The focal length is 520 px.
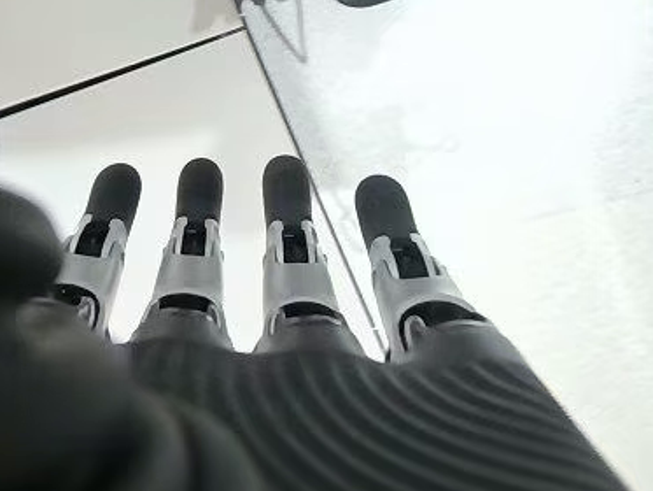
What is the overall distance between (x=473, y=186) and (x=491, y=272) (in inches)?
3.90

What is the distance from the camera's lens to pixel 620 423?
678 mm

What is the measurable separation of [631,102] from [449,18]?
174 millimetres

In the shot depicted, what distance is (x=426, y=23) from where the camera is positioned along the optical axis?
522mm

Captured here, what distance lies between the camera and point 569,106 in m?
0.542

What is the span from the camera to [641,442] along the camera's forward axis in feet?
2.247

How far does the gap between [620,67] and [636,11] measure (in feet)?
0.156

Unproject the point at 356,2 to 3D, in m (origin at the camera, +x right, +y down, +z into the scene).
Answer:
(0.030, -0.233, 0.500)

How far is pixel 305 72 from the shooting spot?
551mm

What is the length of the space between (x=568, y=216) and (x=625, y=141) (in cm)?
8.5

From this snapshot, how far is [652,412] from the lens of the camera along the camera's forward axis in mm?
667

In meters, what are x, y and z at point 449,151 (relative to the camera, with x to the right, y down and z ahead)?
(0.122, -0.098, 0.575)

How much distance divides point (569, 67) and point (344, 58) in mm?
199

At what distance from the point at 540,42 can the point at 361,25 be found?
158mm

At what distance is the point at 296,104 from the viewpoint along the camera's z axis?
0.568 metres

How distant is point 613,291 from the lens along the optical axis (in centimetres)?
61.5

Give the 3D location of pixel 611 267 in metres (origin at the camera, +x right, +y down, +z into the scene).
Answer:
(0.272, 0.017, 0.604)

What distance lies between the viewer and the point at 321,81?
554 mm
